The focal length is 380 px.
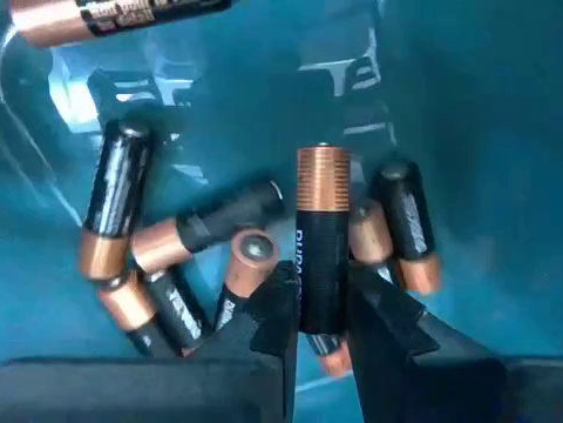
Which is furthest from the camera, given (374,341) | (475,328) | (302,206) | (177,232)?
(475,328)

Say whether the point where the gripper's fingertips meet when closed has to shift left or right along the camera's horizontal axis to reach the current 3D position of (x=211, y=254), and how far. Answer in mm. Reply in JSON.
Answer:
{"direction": "left", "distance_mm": 37}

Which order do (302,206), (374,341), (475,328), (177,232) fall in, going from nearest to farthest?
(374,341) → (302,206) → (177,232) → (475,328)

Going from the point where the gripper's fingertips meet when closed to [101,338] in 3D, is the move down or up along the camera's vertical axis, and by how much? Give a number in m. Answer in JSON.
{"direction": "down", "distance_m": 0.025}

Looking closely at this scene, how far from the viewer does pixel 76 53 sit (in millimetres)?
101

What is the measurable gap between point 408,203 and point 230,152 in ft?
0.189

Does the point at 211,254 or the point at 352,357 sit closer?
the point at 352,357

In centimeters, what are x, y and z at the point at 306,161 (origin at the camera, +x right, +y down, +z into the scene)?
(0.6, -1.3, 9.6)

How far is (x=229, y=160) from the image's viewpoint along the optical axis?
11.8 centimetres

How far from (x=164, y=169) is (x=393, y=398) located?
0.292 ft

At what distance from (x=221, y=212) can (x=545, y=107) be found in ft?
0.355

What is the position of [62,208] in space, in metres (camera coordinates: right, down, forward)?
(-0.068, -0.001, 0.119)

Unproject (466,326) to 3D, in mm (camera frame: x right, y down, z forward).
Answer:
(80, 50, 162)

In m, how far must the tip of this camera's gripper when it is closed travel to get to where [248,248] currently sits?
0.027

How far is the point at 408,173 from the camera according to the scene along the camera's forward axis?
0.116 metres

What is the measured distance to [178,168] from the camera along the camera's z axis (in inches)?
4.65

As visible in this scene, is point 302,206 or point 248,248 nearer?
point 302,206

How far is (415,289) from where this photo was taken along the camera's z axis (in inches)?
5.24

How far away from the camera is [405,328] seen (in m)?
0.067

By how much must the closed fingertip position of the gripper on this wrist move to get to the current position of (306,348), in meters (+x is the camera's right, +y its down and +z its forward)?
(-0.002, 0.038, 0.051)

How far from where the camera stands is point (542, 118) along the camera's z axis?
0.120 meters

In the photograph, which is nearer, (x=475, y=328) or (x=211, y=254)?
(x=211, y=254)

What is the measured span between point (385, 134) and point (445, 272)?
6.4 centimetres

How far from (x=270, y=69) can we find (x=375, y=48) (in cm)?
3.0

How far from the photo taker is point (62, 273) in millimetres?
125

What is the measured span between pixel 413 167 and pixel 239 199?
0.180 ft

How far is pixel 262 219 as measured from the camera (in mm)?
121
